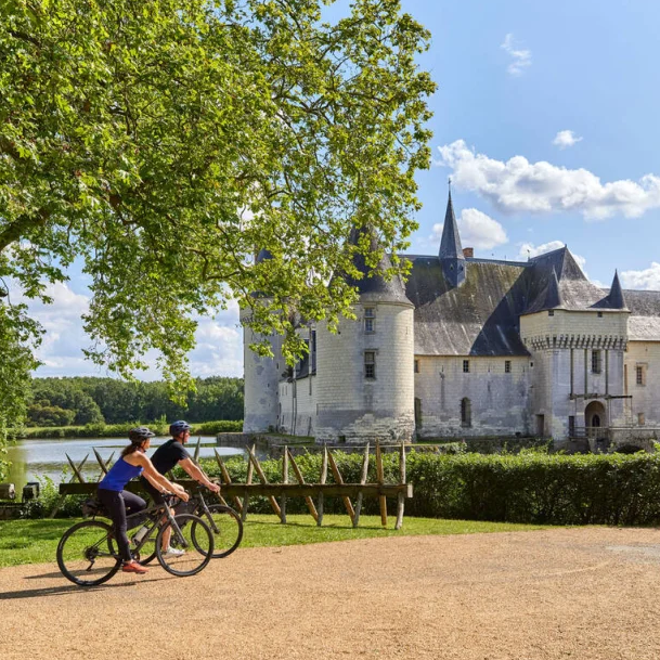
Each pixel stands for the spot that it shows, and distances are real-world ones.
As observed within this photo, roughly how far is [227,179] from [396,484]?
5451 millimetres

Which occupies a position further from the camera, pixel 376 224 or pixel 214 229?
pixel 376 224

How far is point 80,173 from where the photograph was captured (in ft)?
30.3

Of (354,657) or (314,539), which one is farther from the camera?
(314,539)

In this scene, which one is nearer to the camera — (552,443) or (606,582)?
(606,582)

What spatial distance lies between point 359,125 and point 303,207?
6.55 feet

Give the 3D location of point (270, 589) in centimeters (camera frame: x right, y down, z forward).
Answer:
(-56, 244, 744)

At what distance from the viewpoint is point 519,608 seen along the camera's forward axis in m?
6.57

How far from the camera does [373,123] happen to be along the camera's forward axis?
15.6 meters

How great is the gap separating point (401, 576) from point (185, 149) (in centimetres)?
708

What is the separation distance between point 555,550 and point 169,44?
28.3 ft

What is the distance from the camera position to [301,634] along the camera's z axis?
5862mm

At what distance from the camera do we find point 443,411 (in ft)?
141

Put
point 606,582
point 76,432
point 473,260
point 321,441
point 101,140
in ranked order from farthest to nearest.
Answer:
point 76,432
point 473,260
point 321,441
point 101,140
point 606,582

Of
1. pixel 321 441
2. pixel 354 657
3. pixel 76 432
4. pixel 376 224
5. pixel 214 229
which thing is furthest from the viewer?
pixel 76 432

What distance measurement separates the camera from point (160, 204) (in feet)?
38.2

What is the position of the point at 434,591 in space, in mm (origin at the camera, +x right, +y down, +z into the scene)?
(962, 2413, 7282)

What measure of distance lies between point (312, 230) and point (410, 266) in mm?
2773

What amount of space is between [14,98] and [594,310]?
132ft

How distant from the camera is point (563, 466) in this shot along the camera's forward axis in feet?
45.1

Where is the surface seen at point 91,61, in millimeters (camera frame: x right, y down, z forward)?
(-2920, -3293, 9614)

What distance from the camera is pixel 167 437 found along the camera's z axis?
7724 centimetres

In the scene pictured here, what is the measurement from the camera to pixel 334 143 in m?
15.2
